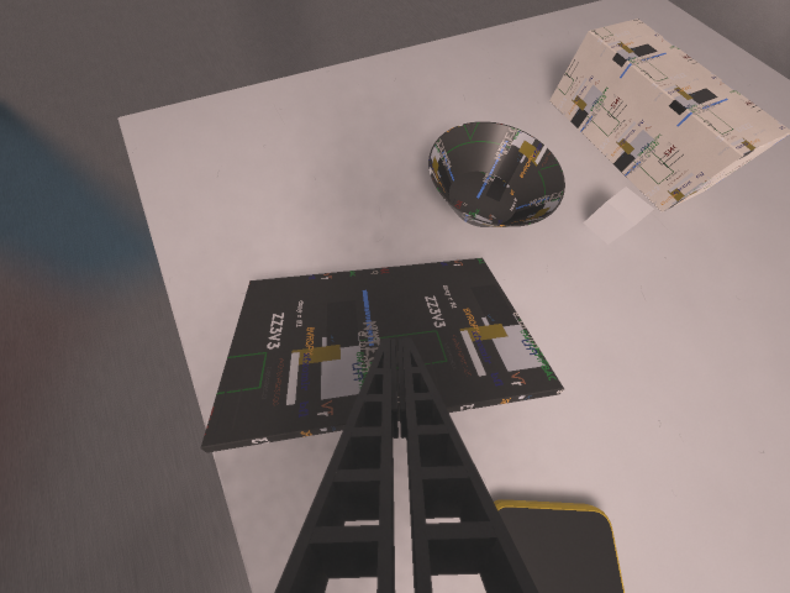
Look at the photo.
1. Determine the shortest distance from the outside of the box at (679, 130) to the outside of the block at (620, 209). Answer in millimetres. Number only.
46
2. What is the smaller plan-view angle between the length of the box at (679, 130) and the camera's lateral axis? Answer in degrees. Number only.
63
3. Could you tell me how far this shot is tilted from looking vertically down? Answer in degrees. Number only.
23
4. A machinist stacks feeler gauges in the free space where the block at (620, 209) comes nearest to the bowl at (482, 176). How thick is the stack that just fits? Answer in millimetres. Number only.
41
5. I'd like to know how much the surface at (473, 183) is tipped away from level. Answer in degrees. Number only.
0
